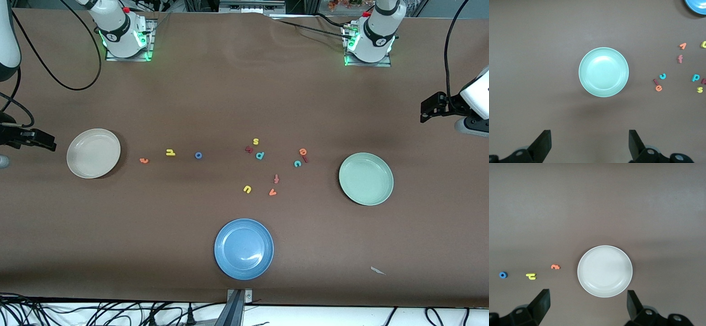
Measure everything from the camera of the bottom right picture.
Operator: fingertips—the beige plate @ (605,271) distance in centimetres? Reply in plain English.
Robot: The beige plate @ (605,271) lies roughly 33.1 centimeters from the fingertips.
